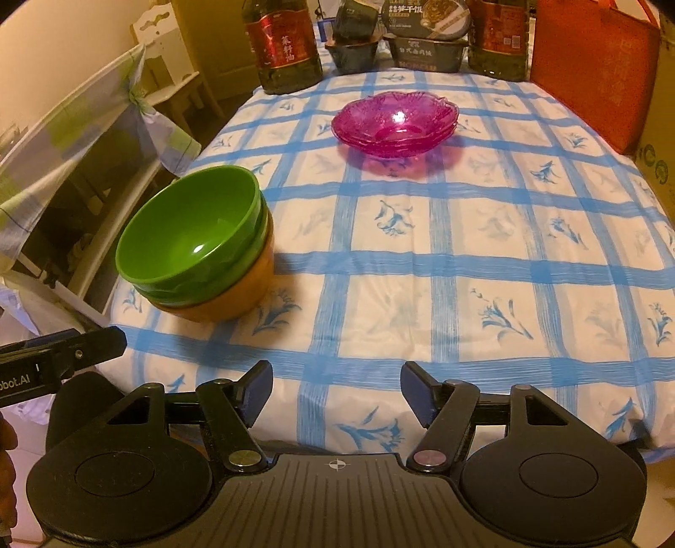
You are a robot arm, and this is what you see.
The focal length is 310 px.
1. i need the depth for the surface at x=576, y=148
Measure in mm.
381 mm, roughly.
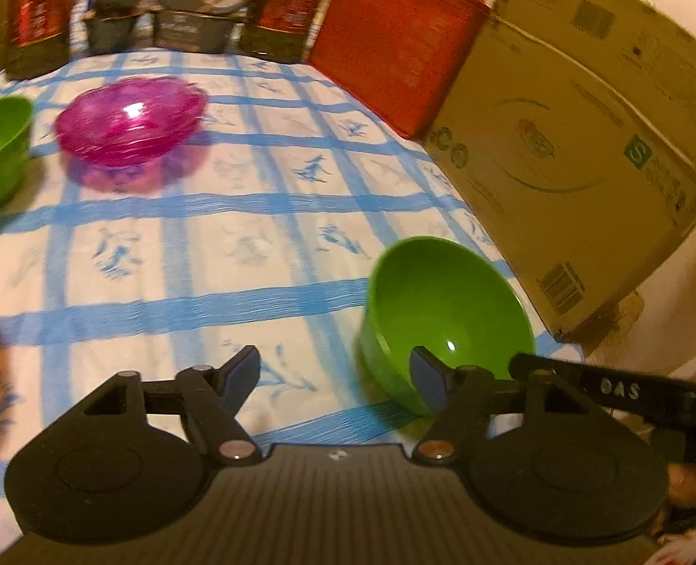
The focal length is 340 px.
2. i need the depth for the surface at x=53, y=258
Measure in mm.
211 mm, roughly.
